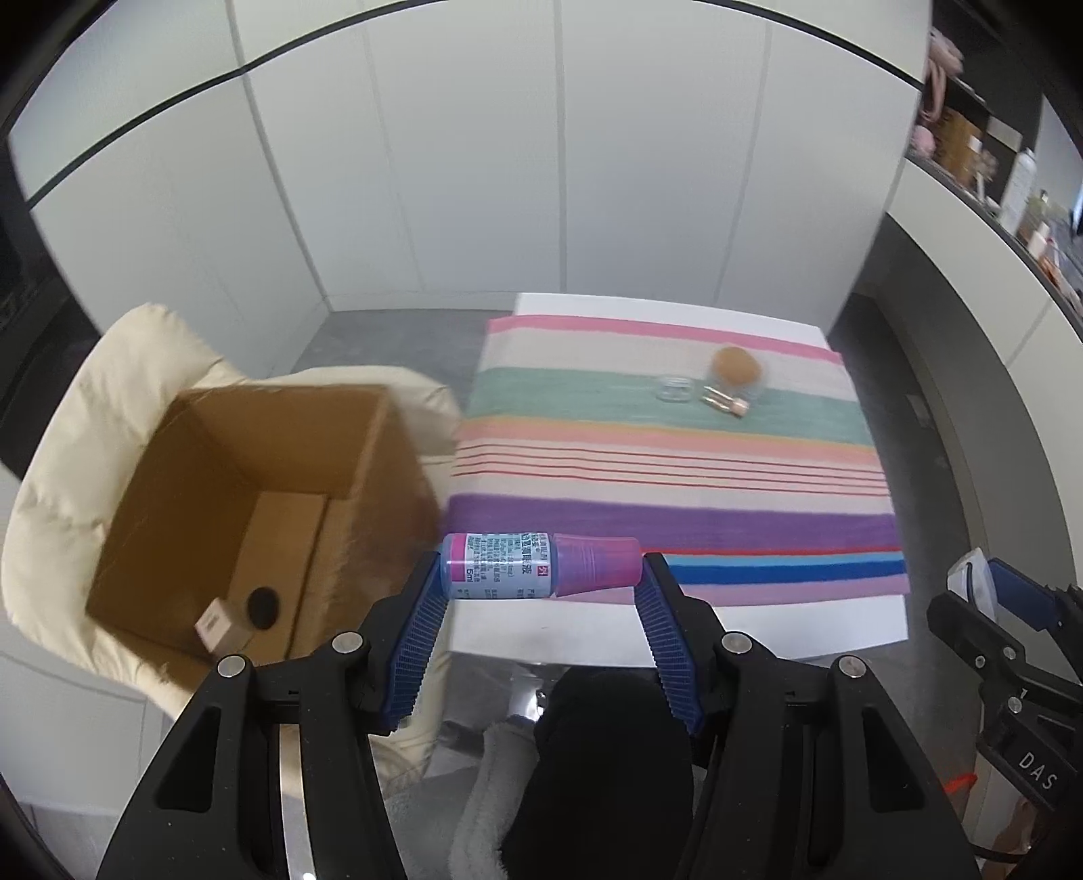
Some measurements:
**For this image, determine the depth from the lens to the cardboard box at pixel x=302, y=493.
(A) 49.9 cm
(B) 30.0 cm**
(A) 49.9 cm

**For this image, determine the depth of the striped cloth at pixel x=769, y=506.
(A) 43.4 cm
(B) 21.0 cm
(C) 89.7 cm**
(A) 43.4 cm

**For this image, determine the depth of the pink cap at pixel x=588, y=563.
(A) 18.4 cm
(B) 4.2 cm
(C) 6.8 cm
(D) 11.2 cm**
(D) 11.2 cm

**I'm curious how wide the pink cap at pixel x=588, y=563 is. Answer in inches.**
0.6 in

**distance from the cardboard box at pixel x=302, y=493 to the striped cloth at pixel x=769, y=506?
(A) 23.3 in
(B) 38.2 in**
(A) 23.3 in

